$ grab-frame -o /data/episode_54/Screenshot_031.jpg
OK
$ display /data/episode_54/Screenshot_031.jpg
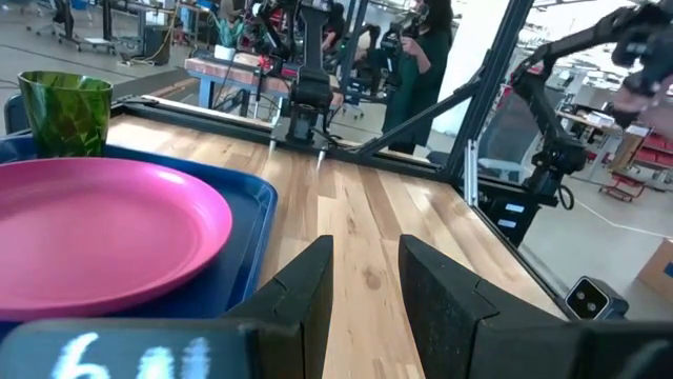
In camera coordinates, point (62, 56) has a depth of 380.5 centimetres.
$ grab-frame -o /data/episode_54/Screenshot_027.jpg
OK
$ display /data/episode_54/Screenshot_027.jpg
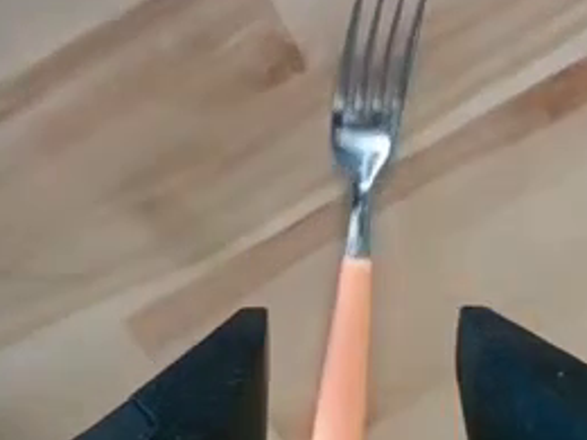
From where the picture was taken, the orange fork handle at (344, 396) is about 27.0 centimetres away.
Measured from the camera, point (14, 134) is 23.1 centimetres away.
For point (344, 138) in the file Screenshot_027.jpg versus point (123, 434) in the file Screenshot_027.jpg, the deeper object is point (344, 138) in the file Screenshot_027.jpg.
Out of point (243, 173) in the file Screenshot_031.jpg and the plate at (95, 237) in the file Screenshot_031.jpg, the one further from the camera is point (243, 173) in the file Screenshot_031.jpg.
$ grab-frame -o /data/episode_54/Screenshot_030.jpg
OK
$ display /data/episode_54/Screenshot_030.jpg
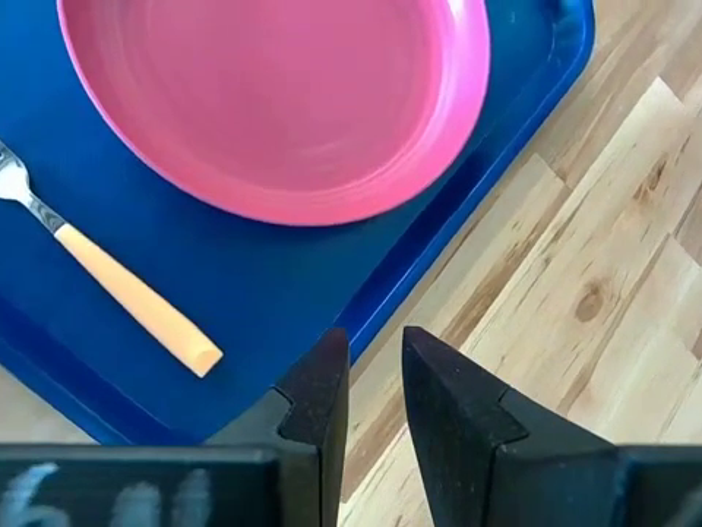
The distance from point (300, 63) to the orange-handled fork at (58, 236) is 17.5 centimetres.
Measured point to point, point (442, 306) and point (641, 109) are 25.2 centimetres apart.
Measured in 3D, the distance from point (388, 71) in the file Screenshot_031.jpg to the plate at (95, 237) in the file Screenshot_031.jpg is 180.7 centimetres.
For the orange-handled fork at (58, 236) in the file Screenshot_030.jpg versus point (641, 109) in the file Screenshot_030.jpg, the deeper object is point (641, 109) in the file Screenshot_030.jpg.
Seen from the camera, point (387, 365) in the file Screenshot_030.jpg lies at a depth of 31.0 centimetres.
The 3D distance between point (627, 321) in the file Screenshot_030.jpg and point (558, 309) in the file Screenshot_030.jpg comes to 6.7 centimetres.
